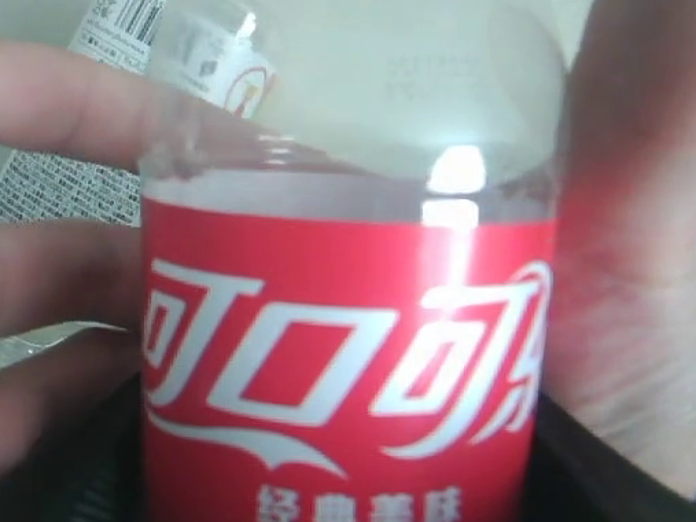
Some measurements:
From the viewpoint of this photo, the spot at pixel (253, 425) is three inches away.
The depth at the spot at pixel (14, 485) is three inches.
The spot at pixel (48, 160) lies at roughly nine inches from the camera.
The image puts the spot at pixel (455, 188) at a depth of three inches.
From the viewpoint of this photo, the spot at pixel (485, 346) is three inches away.
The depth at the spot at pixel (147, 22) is nine inches.
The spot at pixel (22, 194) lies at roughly nine inches from the camera.
